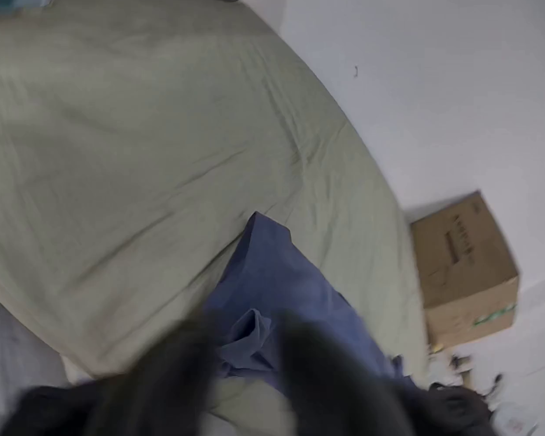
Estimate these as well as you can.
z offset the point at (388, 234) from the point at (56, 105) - 654mm
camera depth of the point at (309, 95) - 734mm
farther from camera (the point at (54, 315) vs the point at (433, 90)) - the point at (433, 90)
